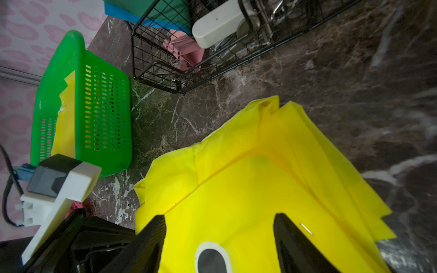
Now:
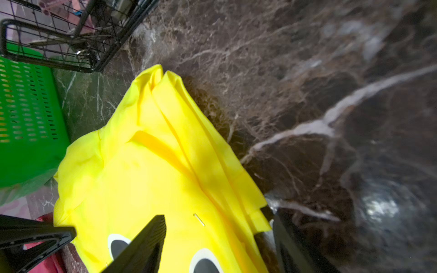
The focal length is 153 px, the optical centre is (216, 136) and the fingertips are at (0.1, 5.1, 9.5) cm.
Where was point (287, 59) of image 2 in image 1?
[363, 124]
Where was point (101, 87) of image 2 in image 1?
[180, 105]
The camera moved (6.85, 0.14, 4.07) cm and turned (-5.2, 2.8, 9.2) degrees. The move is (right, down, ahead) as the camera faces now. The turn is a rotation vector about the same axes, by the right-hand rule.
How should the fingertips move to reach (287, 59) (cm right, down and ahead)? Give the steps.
Same point in image 1: (363, 124)
Lens distortion: small
Corrected for the turn = (363, 124) rotated by (5.2, -2.8, -9.2) degrees = (347, 88)
Shift in x = 347 − 287 = 60 px
Pixels from centre = 347 − 216 = 131 px
Depth = (focal length × move right − pixels from centre × move ahead) ÷ shift = (153 × 6.85 − 131 × 4.07) ÷ 60 = (1048.05 − 533.17) ÷ 60 = 514.88 ÷ 60 = 8.6 cm
Right of the camera ≈ 4.0 cm
Down from the camera ≈ -4.1 cm
Offset = (right, down, depth) − fingertips = (4.0, -4.1, 8.6) − (0.1, 5.1, 9.5) = (3.9, -9.2, -0.9) cm
Between the fingers? no
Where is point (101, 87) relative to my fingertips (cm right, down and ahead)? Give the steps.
Same point in image 1: (180, 105)
Lens distortion: small
Corrected for the turn = (180, 105) rotated by (5.2, -2.8, -9.2) degrees = (165, 97)
Shift in x = 165 − 101 = 64 px
Pixels from centre = 165 − 216 = -51 px
Depth = (focal length × move right − pixels from centre × move ahead) ÷ shift = (153 × 6.85 − (-51) × 4.07) ÷ 64 = (1048.05 − (-207.57)) ÷ 64 = 1255.62 ÷ 64 = 19.6 cm
Right of the camera ≈ -14.8 cm
Down from the camera ≈ -5.9 cm
Offset = (right, down, depth) − fingertips = (-14.8, -5.9, 19.6) − (0.1, 5.1, 9.5) = (-14.9, -11.0, 10.1) cm
Between the fingers? no
